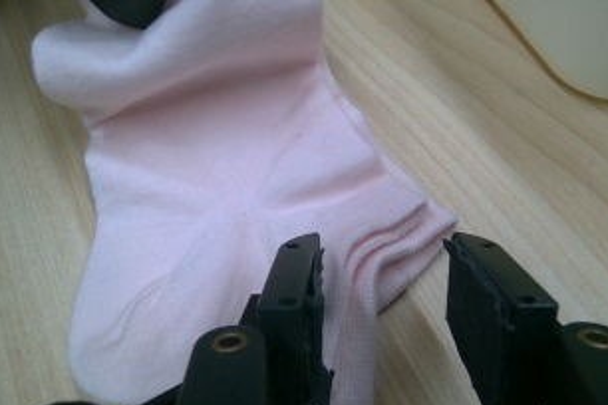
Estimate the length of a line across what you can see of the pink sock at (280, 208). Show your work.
Physical span ≈ 9.2 cm
Edge pixels: (96, 208), (438, 208)
Span in the image = 438 − 96 = 342 px
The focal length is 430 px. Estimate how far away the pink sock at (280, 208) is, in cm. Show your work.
Distance = focal length × physical span / span in the image = 430 × 9.2 / 342 = 11.6 cm
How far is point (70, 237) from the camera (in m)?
0.129
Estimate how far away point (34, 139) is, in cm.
14.4
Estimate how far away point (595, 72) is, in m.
0.143
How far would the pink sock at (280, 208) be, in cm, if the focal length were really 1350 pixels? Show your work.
Distance = focal length × physical span / span in the image = 1350 × 9.2 / 342 = 36.3 cm
